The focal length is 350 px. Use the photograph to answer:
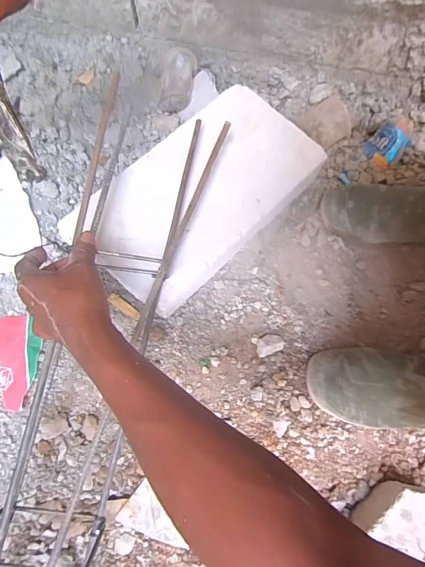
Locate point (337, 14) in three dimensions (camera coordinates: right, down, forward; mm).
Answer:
(188, -405, 526)

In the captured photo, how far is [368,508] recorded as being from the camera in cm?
44.6

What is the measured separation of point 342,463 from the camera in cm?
48.9

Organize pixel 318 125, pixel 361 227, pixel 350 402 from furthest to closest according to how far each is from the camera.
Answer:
pixel 318 125, pixel 361 227, pixel 350 402

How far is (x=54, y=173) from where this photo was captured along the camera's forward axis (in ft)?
1.92

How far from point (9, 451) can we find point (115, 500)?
0.16 m

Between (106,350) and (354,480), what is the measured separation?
412 millimetres

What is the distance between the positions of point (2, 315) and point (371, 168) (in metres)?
0.66

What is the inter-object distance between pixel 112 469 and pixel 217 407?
167 mm

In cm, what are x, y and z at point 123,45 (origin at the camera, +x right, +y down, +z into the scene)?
(-16.5, -44.1, 64.7)

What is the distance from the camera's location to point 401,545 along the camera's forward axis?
1.337 feet

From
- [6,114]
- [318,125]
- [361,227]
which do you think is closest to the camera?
[6,114]

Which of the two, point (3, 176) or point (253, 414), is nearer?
point (253, 414)

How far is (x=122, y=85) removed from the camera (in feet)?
2.08

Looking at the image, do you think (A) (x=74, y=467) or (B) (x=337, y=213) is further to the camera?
(B) (x=337, y=213)

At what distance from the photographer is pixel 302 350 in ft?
1.71

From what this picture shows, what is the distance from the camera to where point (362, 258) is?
0.57m

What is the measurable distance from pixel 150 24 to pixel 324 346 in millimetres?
618

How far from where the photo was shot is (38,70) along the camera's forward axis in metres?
0.65

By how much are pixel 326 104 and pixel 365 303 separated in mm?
342

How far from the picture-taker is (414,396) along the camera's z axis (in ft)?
1.44

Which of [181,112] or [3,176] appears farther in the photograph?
[181,112]

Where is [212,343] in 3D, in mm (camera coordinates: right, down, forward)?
(0, 91, 535)
